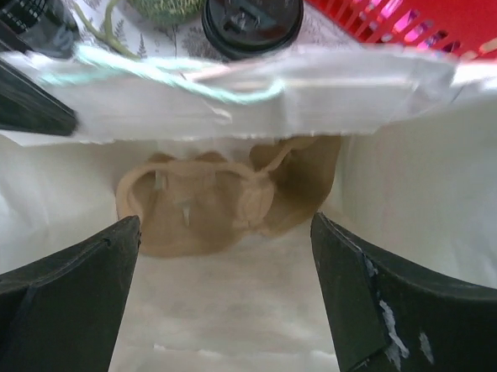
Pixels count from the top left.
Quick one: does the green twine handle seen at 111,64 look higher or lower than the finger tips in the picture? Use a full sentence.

In the picture, the green twine handle seen at 111,64 appears higher than the finger tips.

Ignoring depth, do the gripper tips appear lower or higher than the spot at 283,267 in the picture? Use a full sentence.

In the picture, the gripper tips appear higher than the spot at 283,267.

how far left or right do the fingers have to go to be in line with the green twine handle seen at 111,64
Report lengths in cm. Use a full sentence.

The left-right offset of the green twine handle seen at 111,64 with respect to the end effector is 2.9 centimetres to the left.

